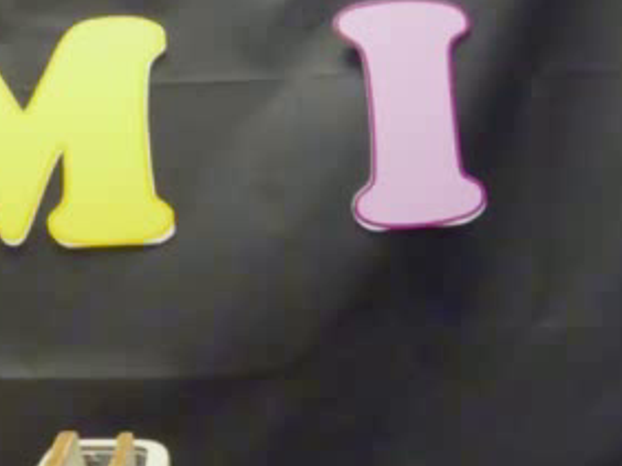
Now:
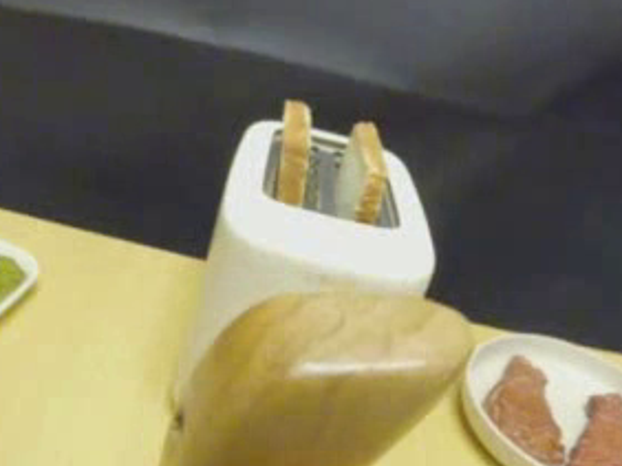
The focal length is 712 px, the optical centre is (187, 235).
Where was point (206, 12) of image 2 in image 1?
[16, 348]
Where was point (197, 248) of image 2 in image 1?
out of view
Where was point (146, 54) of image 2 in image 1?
out of view
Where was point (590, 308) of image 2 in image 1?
out of view
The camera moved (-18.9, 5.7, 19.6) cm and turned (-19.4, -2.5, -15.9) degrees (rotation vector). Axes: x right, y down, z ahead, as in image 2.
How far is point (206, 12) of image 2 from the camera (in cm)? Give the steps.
Same point in image 1: (16, 348)
Lens distortion: too large to triangulate
Estimated depth: about 67.3 cm
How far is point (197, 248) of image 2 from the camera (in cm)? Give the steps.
Same point in image 1: out of view, so can't triangulate
Estimated depth: about 77.8 cm
